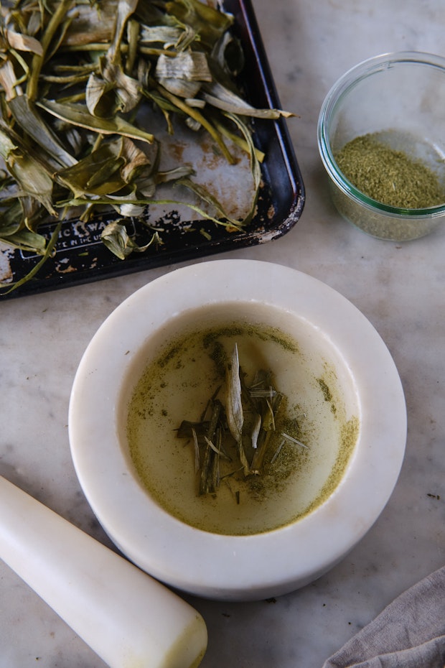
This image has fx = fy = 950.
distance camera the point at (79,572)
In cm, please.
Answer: about 43.5 centimetres
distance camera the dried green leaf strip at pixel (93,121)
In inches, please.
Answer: about 20.1 inches
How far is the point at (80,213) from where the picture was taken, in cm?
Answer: about 52.0 centimetres
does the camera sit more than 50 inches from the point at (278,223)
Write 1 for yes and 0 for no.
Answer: 0
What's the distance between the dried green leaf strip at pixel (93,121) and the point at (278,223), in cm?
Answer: about 11.3 centimetres
